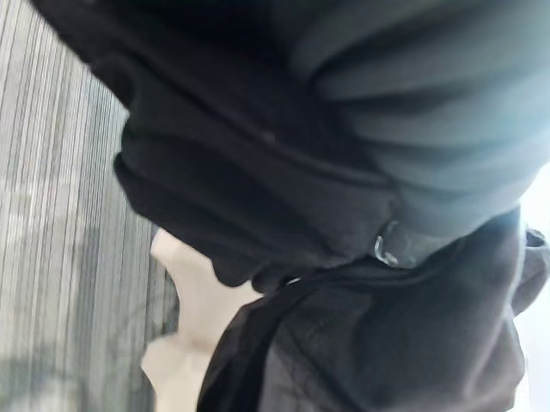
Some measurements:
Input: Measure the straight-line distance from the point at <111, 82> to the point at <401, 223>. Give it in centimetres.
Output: The distance is about 10.1 centimetres.
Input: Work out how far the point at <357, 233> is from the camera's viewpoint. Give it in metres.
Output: It's roughly 0.088 metres from the lens.
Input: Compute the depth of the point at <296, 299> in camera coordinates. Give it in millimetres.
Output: Its depth is about 119 millimetres.
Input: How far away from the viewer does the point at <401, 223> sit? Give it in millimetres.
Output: About 87 millimetres from the camera.
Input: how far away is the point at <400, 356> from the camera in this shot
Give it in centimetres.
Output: Close to 9.5 centimetres.
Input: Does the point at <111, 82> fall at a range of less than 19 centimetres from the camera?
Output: Yep
